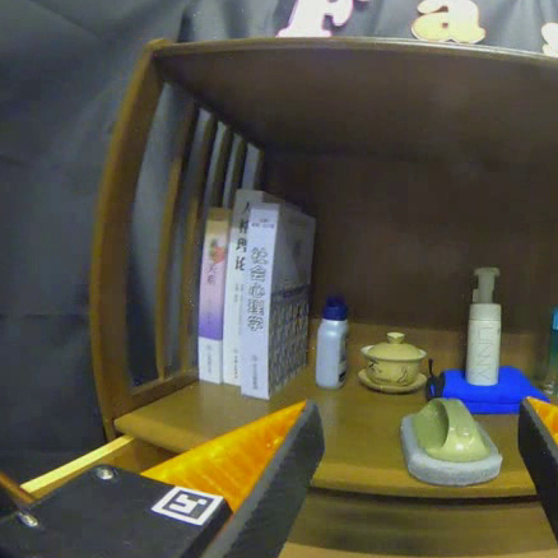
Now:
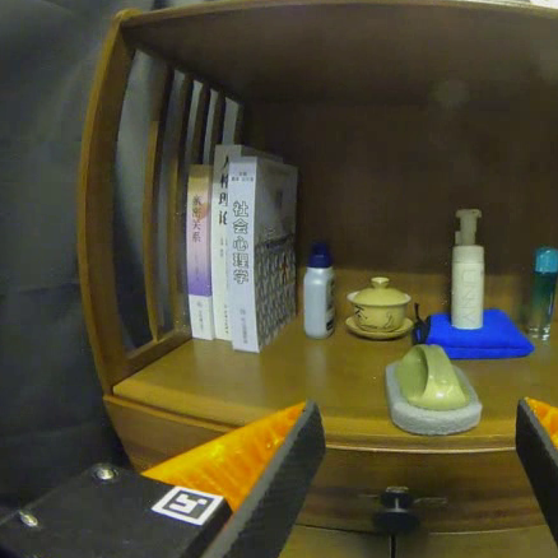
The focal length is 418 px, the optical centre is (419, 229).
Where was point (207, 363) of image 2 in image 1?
[213, 406]
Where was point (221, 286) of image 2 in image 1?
[233, 331]
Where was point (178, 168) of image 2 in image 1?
[198, 209]
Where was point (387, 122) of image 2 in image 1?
[408, 176]
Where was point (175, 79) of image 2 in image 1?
[200, 117]
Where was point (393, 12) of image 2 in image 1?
[414, 61]
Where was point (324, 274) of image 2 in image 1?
[338, 327]
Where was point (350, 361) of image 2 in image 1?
[363, 412]
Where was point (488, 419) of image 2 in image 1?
[508, 471]
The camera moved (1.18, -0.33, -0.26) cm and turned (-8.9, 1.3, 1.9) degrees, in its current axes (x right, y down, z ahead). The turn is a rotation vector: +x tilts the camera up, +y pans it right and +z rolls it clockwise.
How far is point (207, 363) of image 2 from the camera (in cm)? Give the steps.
In image 1: (213, 406)
Lens distortion: too large to triangulate
Estimated depth: about 38.2 cm
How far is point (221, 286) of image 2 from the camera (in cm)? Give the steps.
In image 1: (233, 331)
Lens distortion: too large to triangulate
Estimated depth: about 44.3 cm
